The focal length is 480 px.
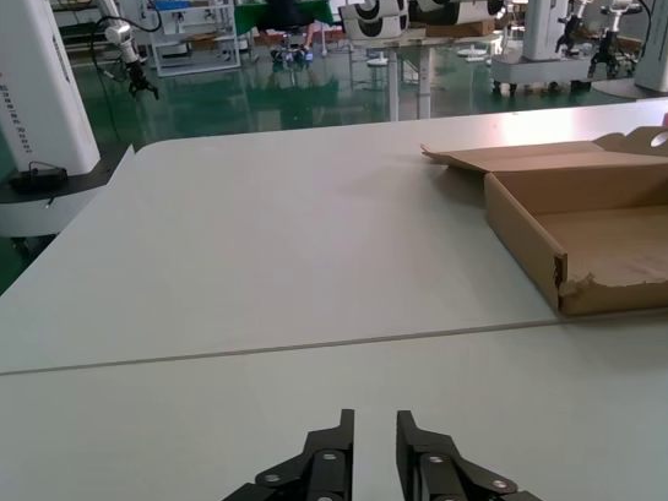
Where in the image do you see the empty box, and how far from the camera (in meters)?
[609,232], 0.460 meters

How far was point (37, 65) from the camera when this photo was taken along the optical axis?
177.9 cm

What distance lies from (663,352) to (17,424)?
16.68 inches

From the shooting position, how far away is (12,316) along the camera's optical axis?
41.5 cm

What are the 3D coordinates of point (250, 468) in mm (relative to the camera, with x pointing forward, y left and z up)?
(269, 46, -121)

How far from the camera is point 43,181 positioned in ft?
6.474

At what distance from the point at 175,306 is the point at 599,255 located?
376 mm

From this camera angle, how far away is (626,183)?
487mm

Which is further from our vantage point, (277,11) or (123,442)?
(277,11)

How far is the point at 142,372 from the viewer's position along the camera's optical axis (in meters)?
0.342

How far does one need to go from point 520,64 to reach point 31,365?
3.752m

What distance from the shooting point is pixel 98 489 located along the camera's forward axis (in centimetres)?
26.4

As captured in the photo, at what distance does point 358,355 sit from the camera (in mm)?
341

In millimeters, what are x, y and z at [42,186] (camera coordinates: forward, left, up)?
(1966, 1181, 259)

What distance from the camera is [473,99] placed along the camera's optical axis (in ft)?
11.874

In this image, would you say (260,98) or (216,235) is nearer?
(216,235)

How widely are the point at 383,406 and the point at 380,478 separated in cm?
5.0

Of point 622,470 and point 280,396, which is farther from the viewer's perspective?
point 280,396
